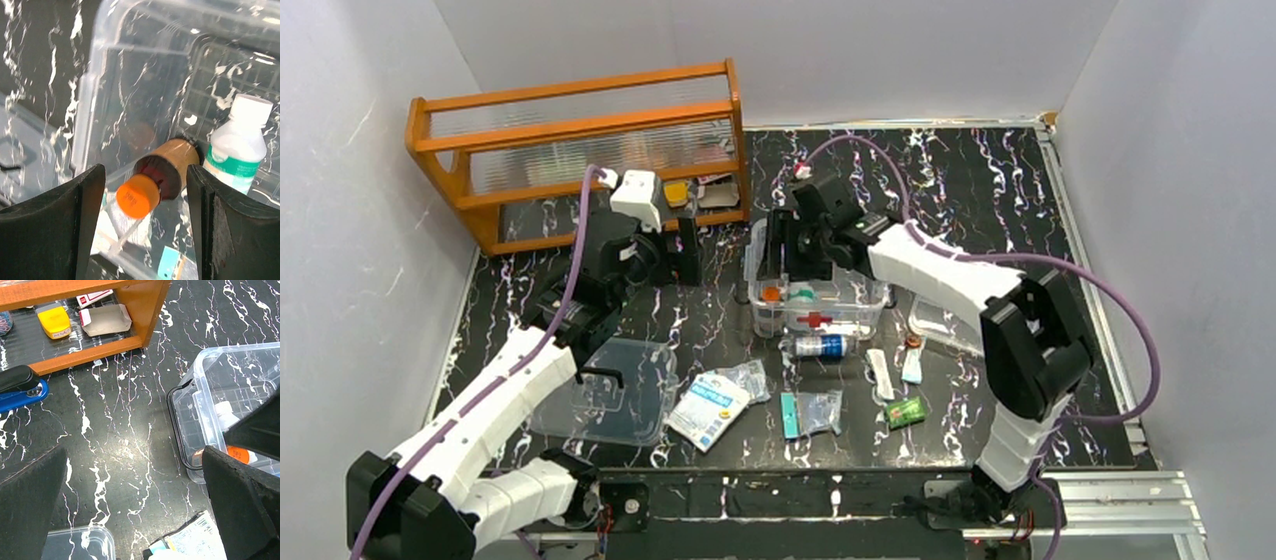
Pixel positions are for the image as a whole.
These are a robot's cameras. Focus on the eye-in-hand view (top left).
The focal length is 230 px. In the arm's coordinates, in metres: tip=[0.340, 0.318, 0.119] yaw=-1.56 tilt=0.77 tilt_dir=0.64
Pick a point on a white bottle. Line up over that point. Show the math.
White bottle: pixel (235, 149)
Spot straight below the gripper: (196, 135)
Offset right in the picture: about 0.046 m
Offset up in the picture: about 0.005 m (measured parallel to the ground, though from here the point appears below the landing spot)
Picture right, in the arm's axes = (cos(yaw), sin(yaw)) = (cos(-1.56), sin(-1.56)) = (0.011, -1.000)
Picture up, in the arm's axes = (-sin(yaw), cos(yaw)) = (1.000, 0.011)
Move = offset right * picture right + offset up * picture up = 0.046 * (0.011, -1.000) + 0.005 * (1.000, 0.011) = (0.006, -0.046) m
New position = tip + move = (0.340, 0.318) + (0.006, -0.046) = (0.346, 0.272) m
Distance to move = sqrt(0.006^2 + (-0.046)^2) = 0.046 m
Lined up before moving (within 0.02 m)? 0.046 >= 0.02, so no
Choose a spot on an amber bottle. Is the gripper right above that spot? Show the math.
Amber bottle: pixel (166, 168)
Spot straight below the gripper: (196, 135)
Offset right in the picture: about 0.001 m
Offset up in the picture: about -0.011 m
Picture right, in the arm's axes = (cos(yaw), sin(yaw)) = (cos(-1.56), sin(-1.56)) = (0.011, -1.000)
Picture up, in the arm's axes = (-sin(yaw), cos(yaw)) = (1.000, 0.011)
Move = offset right * picture right + offset up * picture up = 0.001 * (0.011, -1.000) + (-0.011) * (1.000, 0.011) = (-0.011, -0.001) m
New position = tip + move = (0.340, 0.318) + (-0.011, -0.001) = (0.329, 0.317) m
Distance to move = sqrt((-0.011)^2 + (-0.001)^2) = 0.011 m
Lined up (within 0.02 m)? 0.011 < 0.02, so yes
